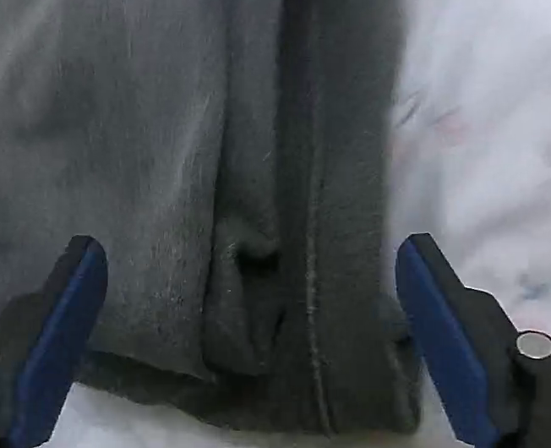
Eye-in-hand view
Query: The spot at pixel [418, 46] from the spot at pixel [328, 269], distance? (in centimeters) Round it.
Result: Around 8 cm
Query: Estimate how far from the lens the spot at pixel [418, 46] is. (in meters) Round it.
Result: Around 0.17 m
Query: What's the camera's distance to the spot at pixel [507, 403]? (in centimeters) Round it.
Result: Around 7 cm
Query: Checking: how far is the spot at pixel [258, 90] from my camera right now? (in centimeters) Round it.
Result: Around 15 cm
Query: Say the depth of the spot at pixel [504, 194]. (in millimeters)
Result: Around 161 mm
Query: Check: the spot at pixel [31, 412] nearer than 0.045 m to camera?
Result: No
